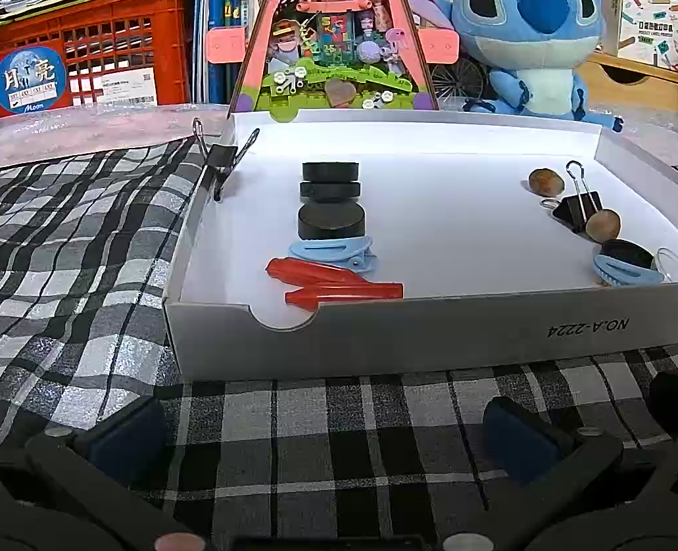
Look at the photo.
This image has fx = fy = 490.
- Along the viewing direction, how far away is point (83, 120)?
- 42.7 centimetres
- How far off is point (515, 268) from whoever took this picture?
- 22.4 centimetres
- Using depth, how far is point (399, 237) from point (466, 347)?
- 9.3 centimetres
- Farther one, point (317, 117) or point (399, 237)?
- point (317, 117)
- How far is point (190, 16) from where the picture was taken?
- 44.2 centimetres
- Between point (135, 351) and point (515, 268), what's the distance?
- 17.1 centimetres
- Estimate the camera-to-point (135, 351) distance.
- 16.7 centimetres
